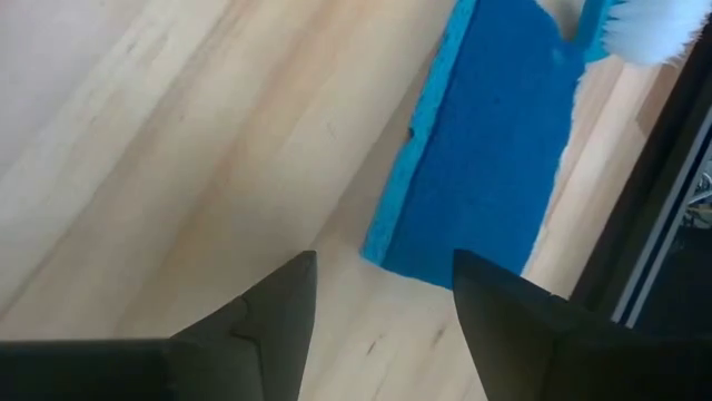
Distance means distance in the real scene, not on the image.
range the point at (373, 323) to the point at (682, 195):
167 millimeters.
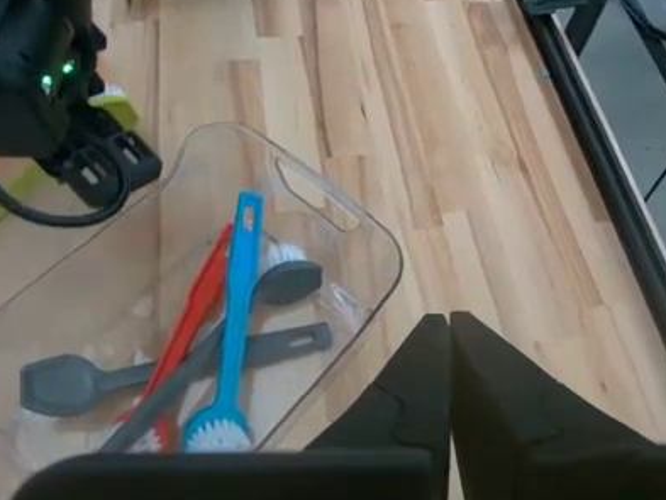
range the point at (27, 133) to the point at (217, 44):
309 millimeters.
